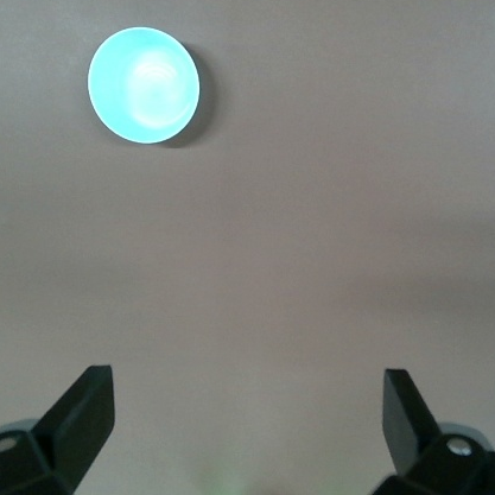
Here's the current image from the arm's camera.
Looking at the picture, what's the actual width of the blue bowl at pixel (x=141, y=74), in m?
0.116 m

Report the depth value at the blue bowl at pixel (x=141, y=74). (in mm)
515 mm

